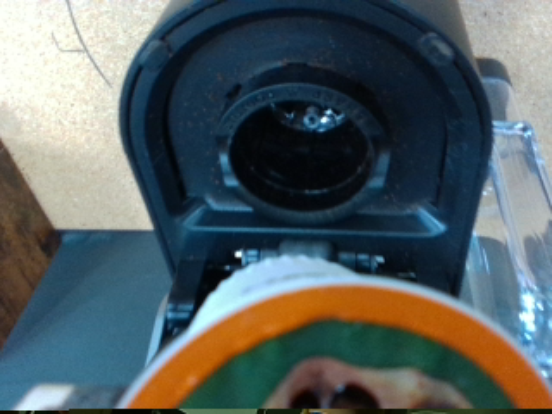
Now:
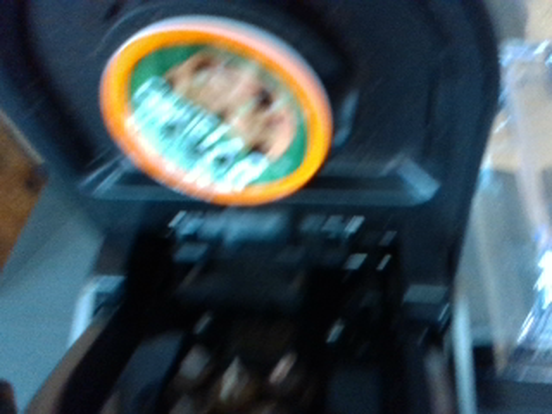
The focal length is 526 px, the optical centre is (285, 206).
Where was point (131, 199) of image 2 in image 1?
[211, 230]
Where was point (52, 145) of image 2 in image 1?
[164, 185]
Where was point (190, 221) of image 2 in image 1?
[253, 251]
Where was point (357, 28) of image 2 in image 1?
[396, 108]
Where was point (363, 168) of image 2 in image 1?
[390, 209]
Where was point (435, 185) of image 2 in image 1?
[444, 221]
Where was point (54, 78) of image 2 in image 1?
[176, 136]
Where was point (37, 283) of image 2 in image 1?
[49, 340]
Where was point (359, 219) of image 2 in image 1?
[385, 249]
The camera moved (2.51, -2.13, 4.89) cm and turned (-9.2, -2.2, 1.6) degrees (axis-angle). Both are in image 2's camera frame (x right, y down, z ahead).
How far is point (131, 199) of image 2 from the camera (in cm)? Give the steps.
Match in image 1: (211, 230)
Lens distortion: small
With the camera's turn undone = (211, 230) rotated by (9.2, 2.2, -1.6) degrees = (231, 147)
Disparity in x = 231 − 131 = 100 px
Pixels from centre = 231 − 285 = -54 px
Depth = (focal length × move right − pixels from centre × move ahead) / disparity = (526 × 2.51 − (-54) × 4.89) / 100 = (1320.26 − (-264.06)) / 100 = 1584.32 / 100 = 15.8 cm
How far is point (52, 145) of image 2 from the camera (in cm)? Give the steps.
Match in image 1: (164, 185)
Lens distortion: small
With the camera's turn undone = (164, 185) rotated by (9.2, 2.2, -1.6) degrees = (181, 103)
Disparity in x = 181 − 52 = 129 px
Pixels from centre = 181 − 285 = -104 px
Depth = (focal length × move right − pixels from centre × move ahead) / disparity = (526 × 2.51 − (-104) × 4.89) / 129 = (1320.26 − (-508.56)) / 129 = 1828.82 / 129 = 14.2 cm
